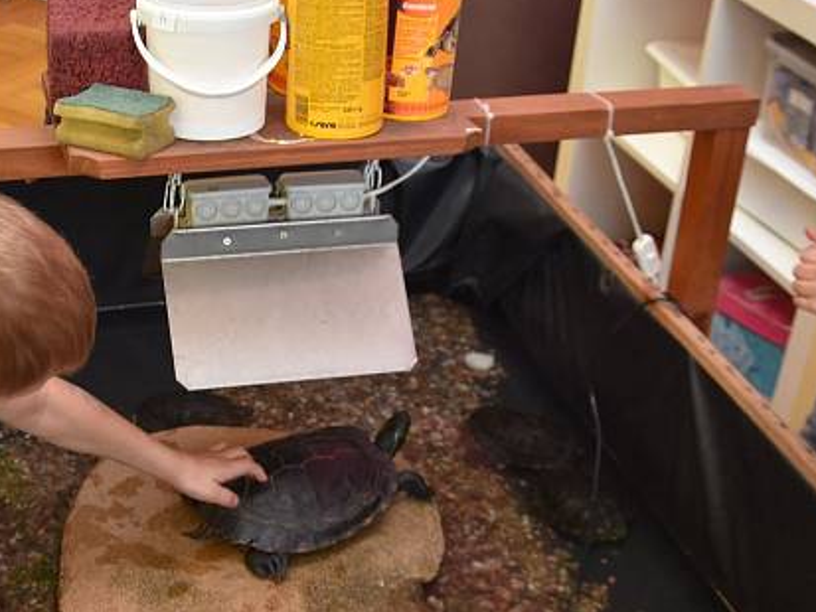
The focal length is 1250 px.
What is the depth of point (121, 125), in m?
1.16
